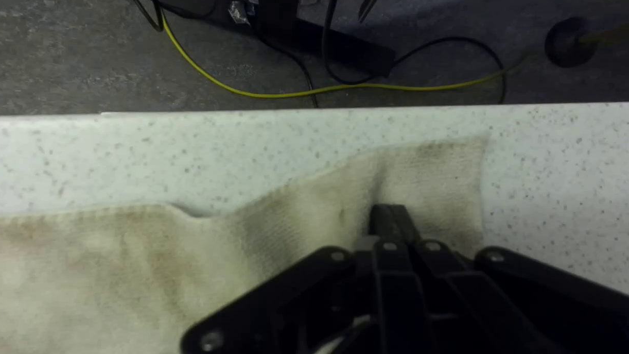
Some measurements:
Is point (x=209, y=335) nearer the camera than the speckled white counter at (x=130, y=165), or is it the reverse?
point (x=209, y=335)

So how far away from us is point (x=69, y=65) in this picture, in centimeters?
105.1

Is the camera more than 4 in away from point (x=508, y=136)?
yes

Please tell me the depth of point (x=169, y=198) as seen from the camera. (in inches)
6.6

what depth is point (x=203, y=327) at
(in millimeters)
91

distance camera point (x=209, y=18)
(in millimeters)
1001

